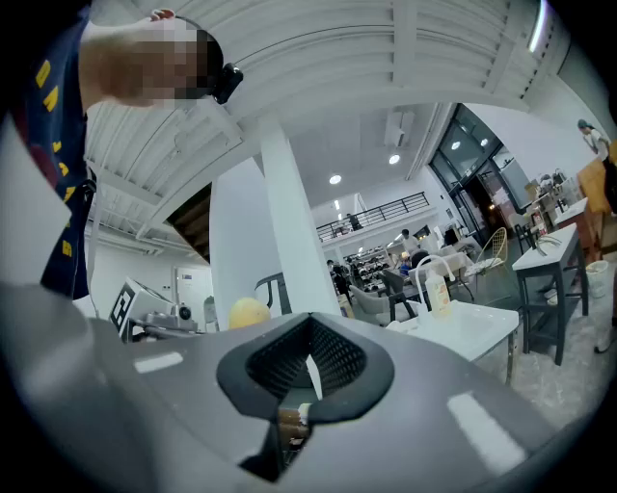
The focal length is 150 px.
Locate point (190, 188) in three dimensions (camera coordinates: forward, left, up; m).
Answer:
(1.482, 1.553, 0.684)

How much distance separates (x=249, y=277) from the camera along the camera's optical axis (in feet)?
4.36

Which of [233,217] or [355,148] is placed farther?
[355,148]

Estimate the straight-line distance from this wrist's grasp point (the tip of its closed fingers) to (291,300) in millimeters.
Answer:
651

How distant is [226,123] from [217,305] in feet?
5.47

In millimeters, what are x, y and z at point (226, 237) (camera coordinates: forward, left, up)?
(1303, 838, 42)

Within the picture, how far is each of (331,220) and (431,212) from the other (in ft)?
15.14

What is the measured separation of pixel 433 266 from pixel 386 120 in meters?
4.75

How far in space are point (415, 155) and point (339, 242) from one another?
4.96 m

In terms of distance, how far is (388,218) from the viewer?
5.99 metres

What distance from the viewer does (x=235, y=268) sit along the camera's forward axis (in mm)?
1264

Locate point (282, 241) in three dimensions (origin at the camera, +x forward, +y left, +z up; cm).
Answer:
(79.1, 15.9, 0.2)

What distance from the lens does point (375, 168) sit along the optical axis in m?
5.54

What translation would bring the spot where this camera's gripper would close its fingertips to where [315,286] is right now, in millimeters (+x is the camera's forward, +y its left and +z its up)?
(579, -26, -165)

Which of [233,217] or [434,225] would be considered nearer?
[233,217]

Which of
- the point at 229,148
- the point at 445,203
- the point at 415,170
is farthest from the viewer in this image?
the point at 415,170

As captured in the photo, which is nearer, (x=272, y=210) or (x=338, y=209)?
(x=272, y=210)

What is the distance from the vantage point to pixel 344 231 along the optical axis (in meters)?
6.60

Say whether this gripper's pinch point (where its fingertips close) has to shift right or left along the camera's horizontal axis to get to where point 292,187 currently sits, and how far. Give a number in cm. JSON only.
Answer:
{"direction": "left", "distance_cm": 11.2}

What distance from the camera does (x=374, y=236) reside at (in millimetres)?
6095

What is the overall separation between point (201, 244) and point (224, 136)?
1.96 m

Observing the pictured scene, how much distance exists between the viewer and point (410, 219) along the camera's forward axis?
18.238 ft

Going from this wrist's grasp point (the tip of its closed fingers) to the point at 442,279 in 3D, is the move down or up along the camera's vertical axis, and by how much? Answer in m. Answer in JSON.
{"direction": "down", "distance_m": 0.151}

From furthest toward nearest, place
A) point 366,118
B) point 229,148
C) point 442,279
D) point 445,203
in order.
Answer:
point 445,203
point 366,118
point 229,148
point 442,279

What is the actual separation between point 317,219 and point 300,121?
5.74 meters

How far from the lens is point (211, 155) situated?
126.8cm

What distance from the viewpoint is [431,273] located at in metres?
0.66
